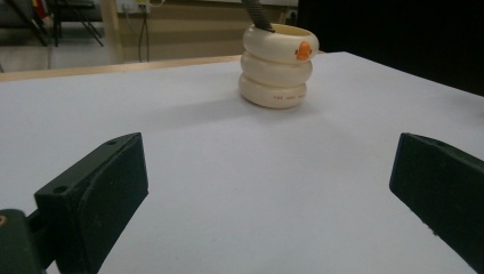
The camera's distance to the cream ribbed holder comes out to 32 centimeters.
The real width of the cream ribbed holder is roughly 10 centimeters.
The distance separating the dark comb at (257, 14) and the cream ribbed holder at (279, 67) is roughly 7 centimeters.
